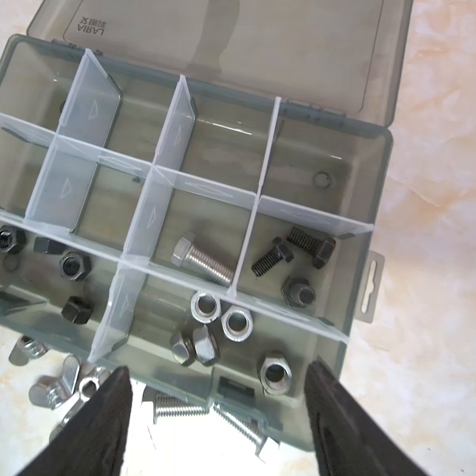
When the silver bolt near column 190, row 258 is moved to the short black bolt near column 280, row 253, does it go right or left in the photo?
right
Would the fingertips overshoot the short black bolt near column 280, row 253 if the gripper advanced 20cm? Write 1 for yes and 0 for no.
1
